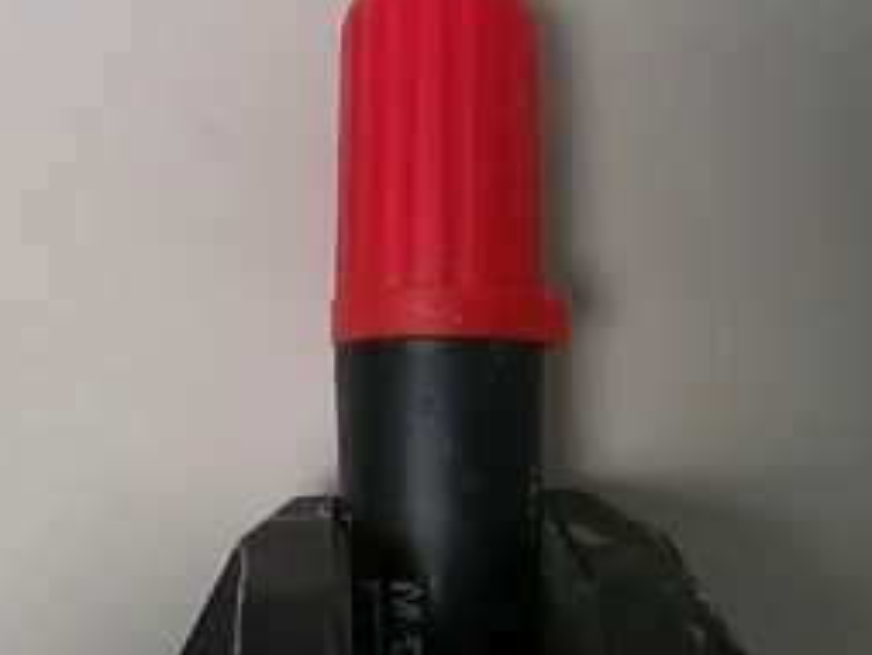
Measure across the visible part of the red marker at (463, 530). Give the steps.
True size ≈ 1.5 cm
Endpoints: (353, 530), (535, 530)
Size in pixels = 535 − 353 = 182 px
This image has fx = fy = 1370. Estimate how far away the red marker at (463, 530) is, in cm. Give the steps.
Depth = focal length × true size ÷ size in pixels = 1370 × 1.5 ÷ 182 = 11.3 cm
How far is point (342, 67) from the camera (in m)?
0.12
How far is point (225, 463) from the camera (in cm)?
12.4
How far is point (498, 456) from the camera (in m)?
0.11
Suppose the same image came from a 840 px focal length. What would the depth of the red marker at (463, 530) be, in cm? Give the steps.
Depth = focal length × true size ÷ size in pixels = 840 × 1.5 ÷ 182 = 6.9 cm
